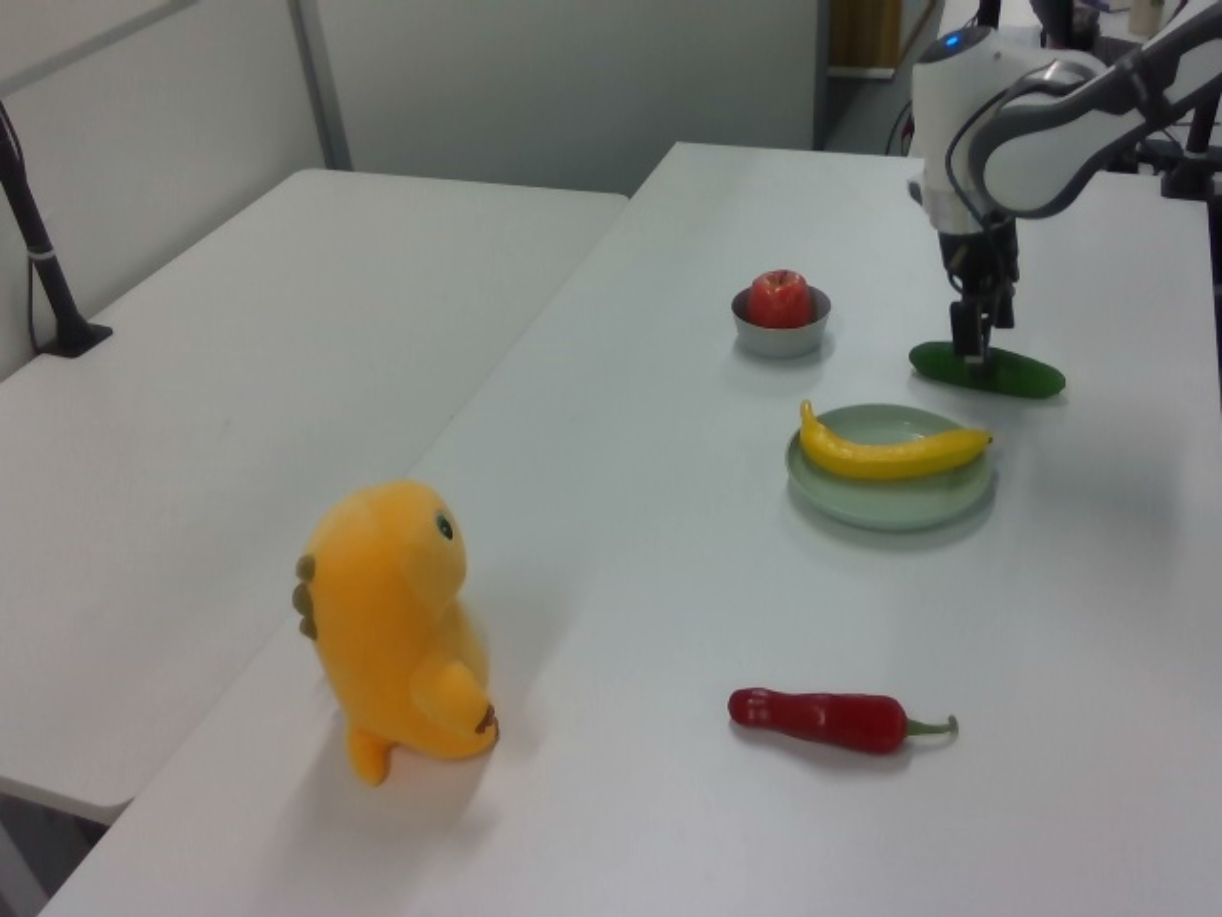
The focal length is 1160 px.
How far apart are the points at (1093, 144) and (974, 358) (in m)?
0.307
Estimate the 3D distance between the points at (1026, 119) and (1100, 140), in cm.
6.2
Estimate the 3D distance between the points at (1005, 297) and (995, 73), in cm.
28.9
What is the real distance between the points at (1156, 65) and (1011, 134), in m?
0.119
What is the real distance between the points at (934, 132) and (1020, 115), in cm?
12.5
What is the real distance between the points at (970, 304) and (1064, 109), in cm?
25.1
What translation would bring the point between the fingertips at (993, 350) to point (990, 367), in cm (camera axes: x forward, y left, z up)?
-4.4, 1.8, -2.2
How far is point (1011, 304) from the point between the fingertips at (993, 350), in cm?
5.4
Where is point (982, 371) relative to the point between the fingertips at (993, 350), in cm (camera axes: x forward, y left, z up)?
-4.5, 2.7, -2.6
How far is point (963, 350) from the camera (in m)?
1.199
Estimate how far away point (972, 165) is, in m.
1.028
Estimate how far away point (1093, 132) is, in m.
0.949
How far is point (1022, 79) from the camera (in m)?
1.049
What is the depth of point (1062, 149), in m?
0.964
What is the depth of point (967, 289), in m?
1.191
